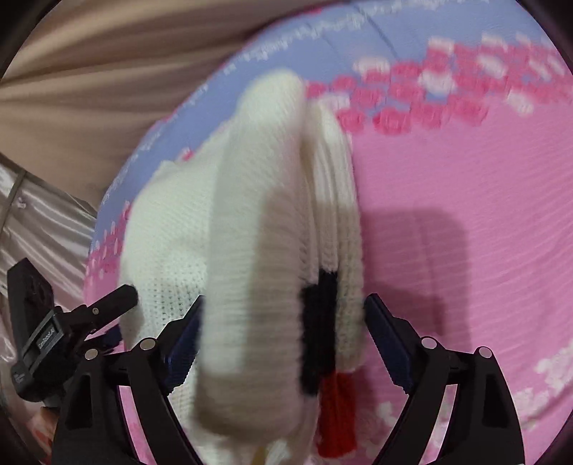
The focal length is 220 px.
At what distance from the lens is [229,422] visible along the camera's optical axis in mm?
68

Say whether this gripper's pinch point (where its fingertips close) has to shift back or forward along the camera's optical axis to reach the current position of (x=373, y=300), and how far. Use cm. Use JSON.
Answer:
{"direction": "back", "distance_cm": 2.9}

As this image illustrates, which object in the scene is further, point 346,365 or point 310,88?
point 310,88

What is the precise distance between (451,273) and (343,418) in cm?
10.5

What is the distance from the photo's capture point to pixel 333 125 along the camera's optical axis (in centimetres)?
14.8

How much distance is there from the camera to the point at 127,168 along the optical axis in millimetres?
415

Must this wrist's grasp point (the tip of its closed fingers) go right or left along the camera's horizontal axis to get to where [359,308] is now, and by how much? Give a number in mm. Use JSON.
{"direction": "right", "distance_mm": 37}

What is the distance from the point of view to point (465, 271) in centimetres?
9.2

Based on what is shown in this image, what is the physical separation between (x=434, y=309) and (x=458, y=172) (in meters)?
0.085

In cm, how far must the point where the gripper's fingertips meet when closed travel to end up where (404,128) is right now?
14.5

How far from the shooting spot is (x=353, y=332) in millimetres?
109

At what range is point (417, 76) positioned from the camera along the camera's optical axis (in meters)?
0.133

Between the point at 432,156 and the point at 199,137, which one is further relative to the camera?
the point at 199,137

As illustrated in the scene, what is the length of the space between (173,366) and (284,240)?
0.070 metres

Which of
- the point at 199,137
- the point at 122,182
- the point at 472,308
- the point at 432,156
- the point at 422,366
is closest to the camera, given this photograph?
the point at 422,366

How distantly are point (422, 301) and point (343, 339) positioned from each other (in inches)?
1.89

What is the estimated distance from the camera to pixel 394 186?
0.127 metres

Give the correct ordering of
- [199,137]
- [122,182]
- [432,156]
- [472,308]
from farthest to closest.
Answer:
[122,182]
[199,137]
[432,156]
[472,308]

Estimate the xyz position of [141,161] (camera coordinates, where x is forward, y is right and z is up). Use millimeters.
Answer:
(366, -303, 165)

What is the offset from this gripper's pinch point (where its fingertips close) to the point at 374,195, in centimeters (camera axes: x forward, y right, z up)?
(0.3, 5.4, 6.5)

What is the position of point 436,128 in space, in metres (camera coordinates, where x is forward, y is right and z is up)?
(0.118, 0.106, 0.080)

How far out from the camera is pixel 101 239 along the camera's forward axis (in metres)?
0.472

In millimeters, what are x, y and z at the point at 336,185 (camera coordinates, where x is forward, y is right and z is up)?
(129, 29, 33)

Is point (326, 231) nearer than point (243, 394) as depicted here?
No

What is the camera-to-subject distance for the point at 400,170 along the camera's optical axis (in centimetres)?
12.7

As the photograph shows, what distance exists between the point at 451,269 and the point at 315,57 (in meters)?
0.269

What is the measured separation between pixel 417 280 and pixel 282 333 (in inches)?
3.06
